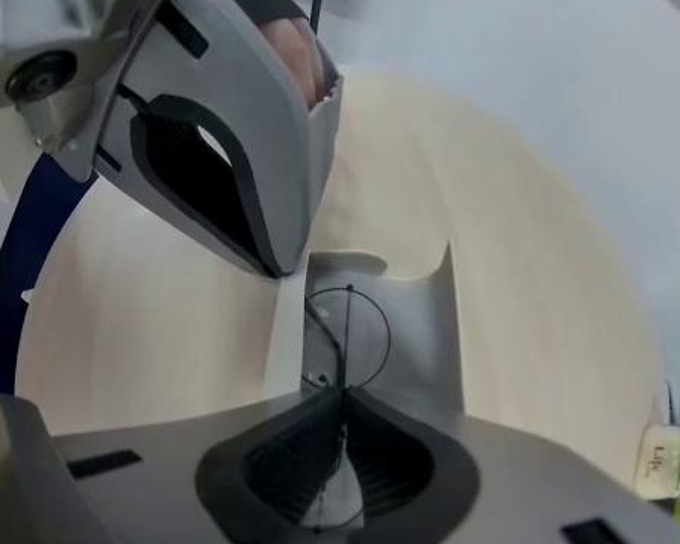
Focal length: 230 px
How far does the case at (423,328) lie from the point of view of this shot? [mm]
143 millimeters, roughly.

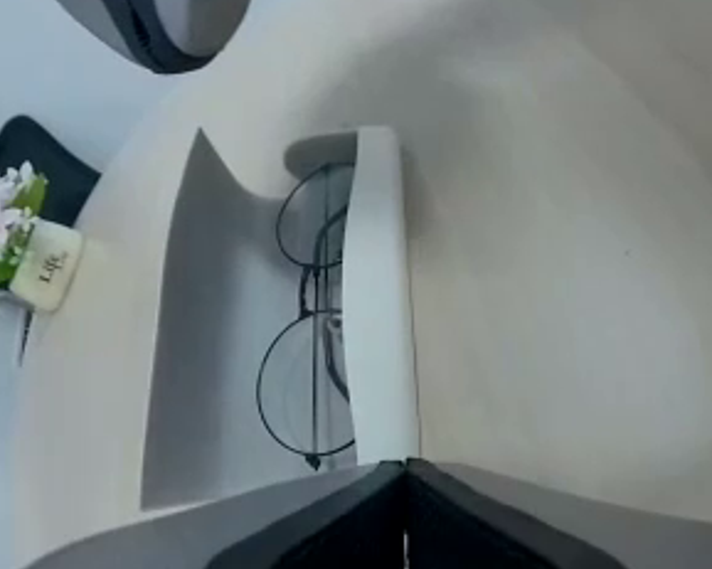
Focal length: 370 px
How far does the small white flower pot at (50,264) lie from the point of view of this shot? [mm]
448 millimeters, roughly.

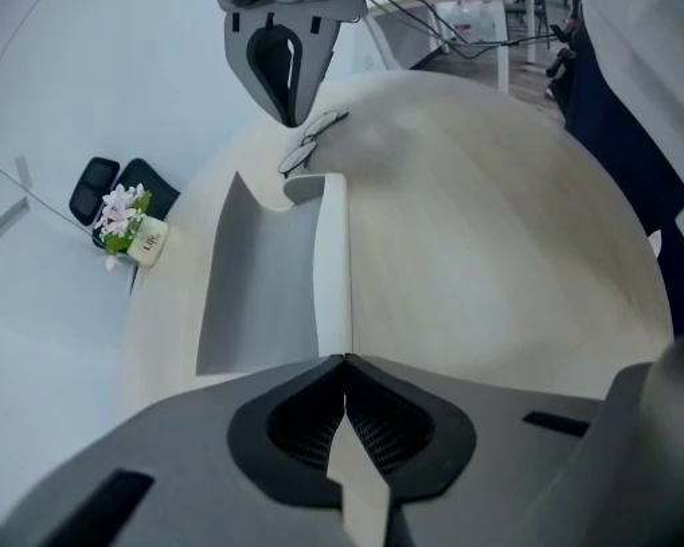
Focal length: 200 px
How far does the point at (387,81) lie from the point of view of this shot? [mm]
220 millimeters, roughly.

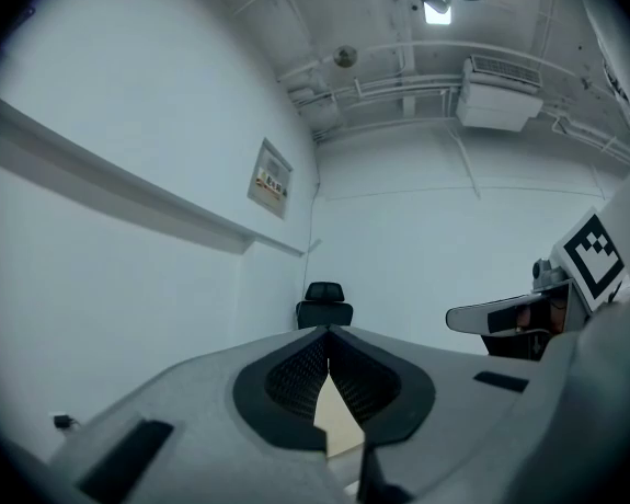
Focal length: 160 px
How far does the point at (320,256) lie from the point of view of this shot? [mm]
1722 millimeters, roughly.

